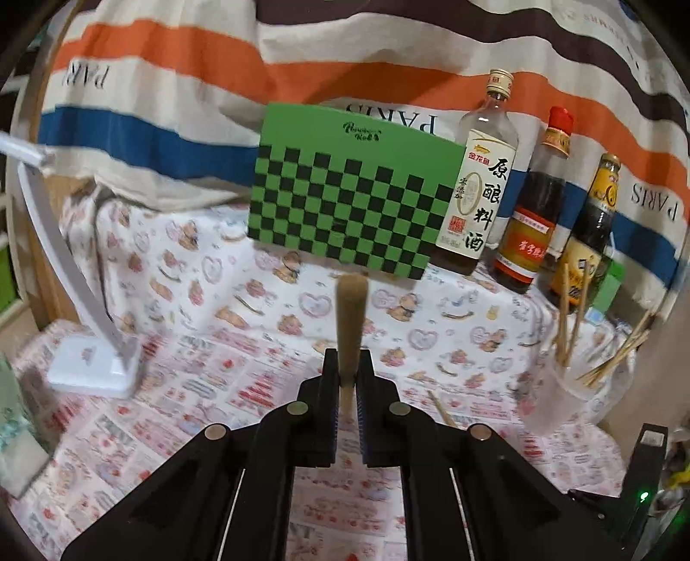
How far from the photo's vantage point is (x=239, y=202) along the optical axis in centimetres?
32.5

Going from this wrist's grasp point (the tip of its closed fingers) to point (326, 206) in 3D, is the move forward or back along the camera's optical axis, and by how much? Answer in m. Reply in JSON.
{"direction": "forward", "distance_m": 0.093}

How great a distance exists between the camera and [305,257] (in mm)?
272

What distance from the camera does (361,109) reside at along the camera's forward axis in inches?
11.62

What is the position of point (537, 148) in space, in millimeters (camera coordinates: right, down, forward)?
(246, -176, 233)

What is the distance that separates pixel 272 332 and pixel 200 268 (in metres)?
0.121

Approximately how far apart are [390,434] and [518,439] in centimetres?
32.0

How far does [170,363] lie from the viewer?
0.265m

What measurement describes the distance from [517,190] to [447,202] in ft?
0.487

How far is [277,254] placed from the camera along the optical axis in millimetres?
274

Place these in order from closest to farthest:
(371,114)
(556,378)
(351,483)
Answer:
(351,483)
(556,378)
(371,114)

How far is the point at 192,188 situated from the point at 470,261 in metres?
0.359

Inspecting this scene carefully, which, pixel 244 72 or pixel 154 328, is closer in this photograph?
pixel 244 72

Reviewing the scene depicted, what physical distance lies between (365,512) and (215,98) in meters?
0.443

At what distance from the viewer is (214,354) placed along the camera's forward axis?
0.286m

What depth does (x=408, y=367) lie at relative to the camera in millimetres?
327

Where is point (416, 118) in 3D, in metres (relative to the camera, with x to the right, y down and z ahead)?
(0.100, -0.230, 0.297)

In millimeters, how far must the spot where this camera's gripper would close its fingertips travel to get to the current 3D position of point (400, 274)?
138

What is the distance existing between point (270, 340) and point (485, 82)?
463 mm

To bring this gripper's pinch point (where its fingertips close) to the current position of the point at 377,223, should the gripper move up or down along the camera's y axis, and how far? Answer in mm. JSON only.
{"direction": "up", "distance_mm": 91}

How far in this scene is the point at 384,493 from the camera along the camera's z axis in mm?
183

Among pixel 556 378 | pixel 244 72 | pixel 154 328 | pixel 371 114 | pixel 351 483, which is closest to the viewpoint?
pixel 351 483

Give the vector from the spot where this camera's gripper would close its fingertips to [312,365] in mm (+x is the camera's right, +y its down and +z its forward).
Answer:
(-39, 61, 186)

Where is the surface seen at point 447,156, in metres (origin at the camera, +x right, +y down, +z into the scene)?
(0.087, -0.110, 0.189)

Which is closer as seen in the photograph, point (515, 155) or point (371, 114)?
point (515, 155)

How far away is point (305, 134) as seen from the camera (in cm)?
19.4

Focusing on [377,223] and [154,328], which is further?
[154,328]
